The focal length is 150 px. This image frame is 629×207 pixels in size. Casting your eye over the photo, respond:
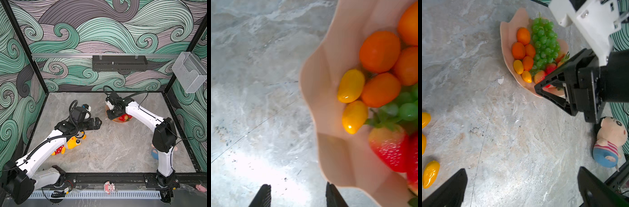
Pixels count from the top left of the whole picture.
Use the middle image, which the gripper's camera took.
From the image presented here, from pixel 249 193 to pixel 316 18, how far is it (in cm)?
25.7

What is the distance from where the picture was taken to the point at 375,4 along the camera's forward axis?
0.17m

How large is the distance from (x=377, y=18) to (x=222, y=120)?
0.24 m

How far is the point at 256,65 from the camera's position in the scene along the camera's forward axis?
0.21 metres

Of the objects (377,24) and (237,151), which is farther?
(237,151)

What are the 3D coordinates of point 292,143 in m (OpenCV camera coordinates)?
(-0.032, 0.055, 0.218)

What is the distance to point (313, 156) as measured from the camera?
0.722ft

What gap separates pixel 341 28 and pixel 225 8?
16.7 centimetres

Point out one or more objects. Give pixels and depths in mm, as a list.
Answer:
- fruit bowl (332, 160): 164 mm

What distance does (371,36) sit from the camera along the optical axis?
17.8 centimetres

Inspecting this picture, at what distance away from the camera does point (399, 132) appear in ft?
0.56

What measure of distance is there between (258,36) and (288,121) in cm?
12.0

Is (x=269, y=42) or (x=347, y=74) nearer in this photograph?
(x=347, y=74)

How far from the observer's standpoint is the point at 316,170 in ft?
0.73

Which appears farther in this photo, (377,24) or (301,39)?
(301,39)

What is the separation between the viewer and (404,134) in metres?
0.17

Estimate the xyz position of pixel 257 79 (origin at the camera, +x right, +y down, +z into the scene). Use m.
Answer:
(-0.082, -0.032, 0.211)

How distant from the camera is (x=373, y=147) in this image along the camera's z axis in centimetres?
18.3
